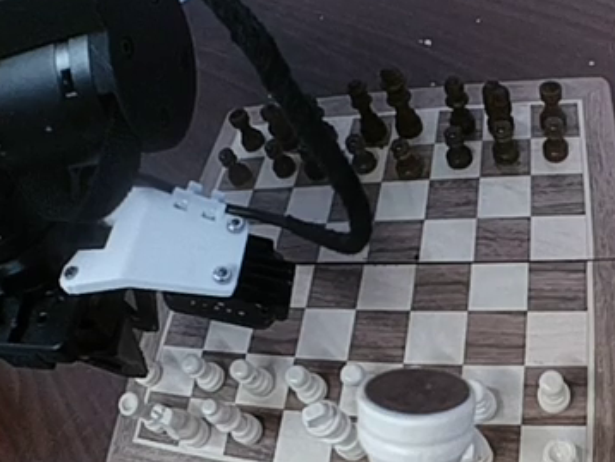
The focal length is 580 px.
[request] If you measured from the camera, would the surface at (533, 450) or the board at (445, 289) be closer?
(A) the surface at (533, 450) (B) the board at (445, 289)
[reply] (A) the surface at (533, 450)
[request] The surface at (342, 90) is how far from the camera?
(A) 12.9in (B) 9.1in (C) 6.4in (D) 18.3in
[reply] (D) 18.3in
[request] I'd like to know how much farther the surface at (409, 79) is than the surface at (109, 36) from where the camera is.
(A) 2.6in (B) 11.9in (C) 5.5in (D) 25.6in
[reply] (B) 11.9in
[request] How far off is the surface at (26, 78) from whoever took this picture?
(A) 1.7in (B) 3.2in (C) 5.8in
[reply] (C) 5.8in
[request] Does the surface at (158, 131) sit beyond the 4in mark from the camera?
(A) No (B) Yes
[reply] (B) Yes
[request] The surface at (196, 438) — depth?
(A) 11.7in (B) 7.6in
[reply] (A) 11.7in
